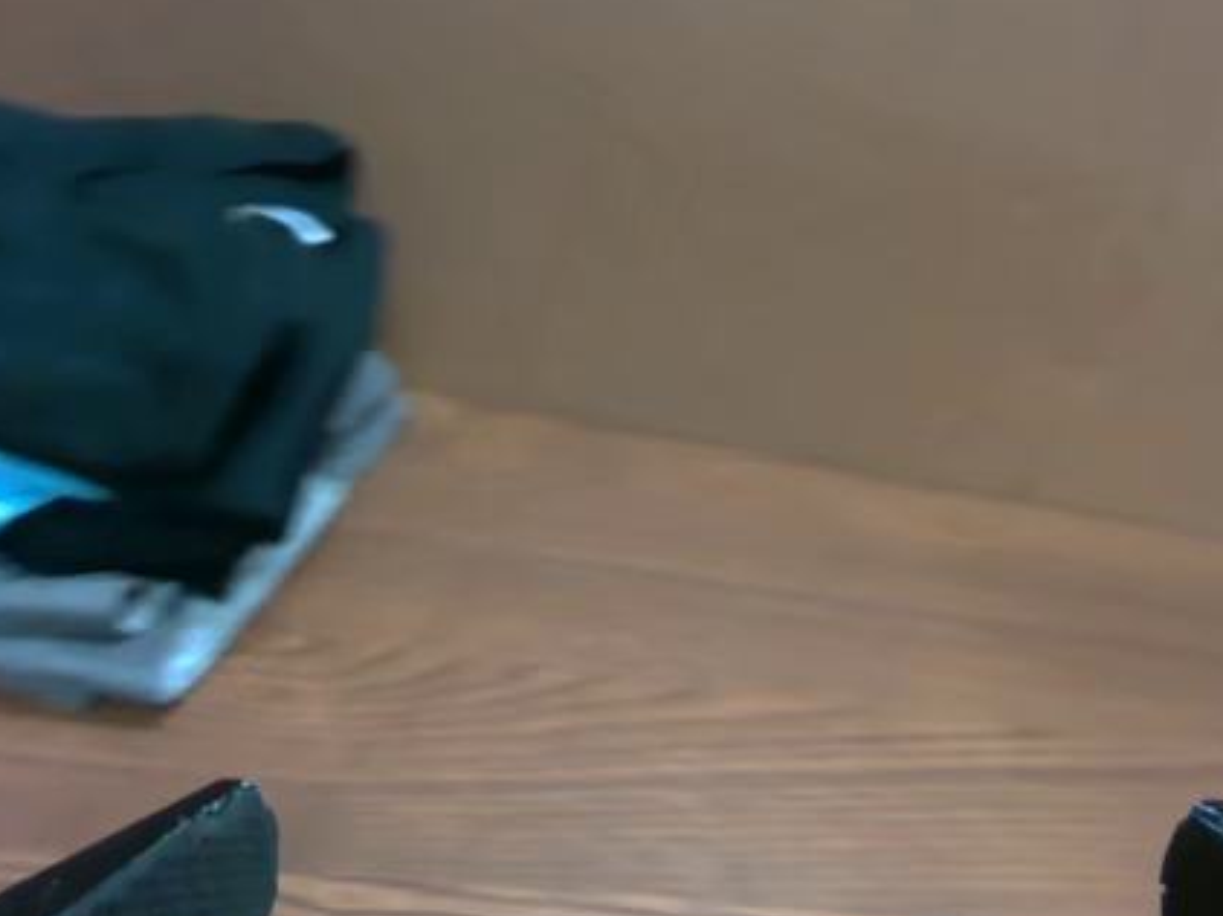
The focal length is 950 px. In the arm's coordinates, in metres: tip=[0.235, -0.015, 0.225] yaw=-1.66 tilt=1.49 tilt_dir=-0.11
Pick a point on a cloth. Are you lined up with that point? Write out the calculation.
Cloth: at (7, 221)
Spot straight below the gripper: below the picture
Offset right in the picture ≈ -0.263 m
Offset up in the picture ≈ 0.295 m
Picture right, in the arm's axes = (cos(yaw), sin(yaw)) = (cos(-1.66), sin(-1.66)) = (-0.089, -0.996)
Picture up, in the arm's axes = (-sin(yaw), cos(yaw)) = (0.996, -0.089)
Move = offset right × picture right + offset up × picture up = -0.263 × (-0.089, -0.996) + 0.295 × (0.996, -0.089) = (0.317, 0.236) m
Target = tip + move = (0.235, -0.015) + (0.317, 0.236) = (0.552, 0.221) m
Length of the move = √(0.317² + 0.236²) = 0.395 m
Lined up (within 0.02 m)? 0.395 ≥ 0.02, so no
